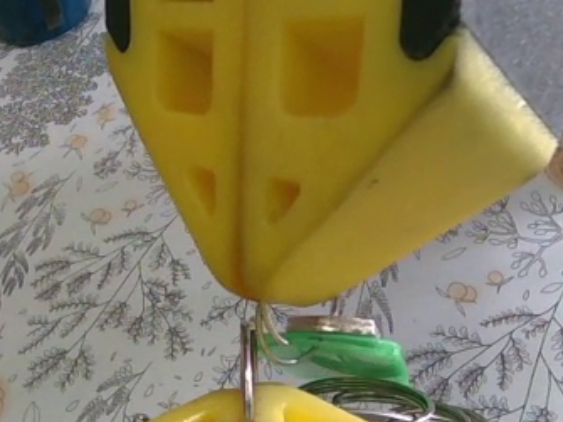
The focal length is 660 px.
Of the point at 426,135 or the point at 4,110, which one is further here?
the point at 4,110

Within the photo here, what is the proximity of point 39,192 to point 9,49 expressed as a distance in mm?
164

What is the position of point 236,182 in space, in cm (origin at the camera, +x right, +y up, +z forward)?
(-0.5, 0.3, 7.7)

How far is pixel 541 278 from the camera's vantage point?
12.81 inches

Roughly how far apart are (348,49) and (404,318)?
0.26 m

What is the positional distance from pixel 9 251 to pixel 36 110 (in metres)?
0.12

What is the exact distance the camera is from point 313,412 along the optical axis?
8.3 cm

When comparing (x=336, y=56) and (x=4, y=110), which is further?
(x=4, y=110)

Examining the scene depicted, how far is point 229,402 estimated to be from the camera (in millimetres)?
85

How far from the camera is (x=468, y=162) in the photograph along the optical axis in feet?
0.23

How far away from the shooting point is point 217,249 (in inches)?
3.12

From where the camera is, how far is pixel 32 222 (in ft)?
1.24

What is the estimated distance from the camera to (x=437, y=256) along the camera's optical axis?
1.110ft

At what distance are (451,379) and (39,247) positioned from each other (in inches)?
9.03

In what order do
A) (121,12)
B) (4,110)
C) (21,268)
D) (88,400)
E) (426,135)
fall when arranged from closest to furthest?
1. (426,135)
2. (121,12)
3. (88,400)
4. (21,268)
5. (4,110)

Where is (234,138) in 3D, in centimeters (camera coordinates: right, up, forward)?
(-0.6, 0.8, 7.6)

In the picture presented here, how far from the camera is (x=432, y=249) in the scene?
0.34 meters
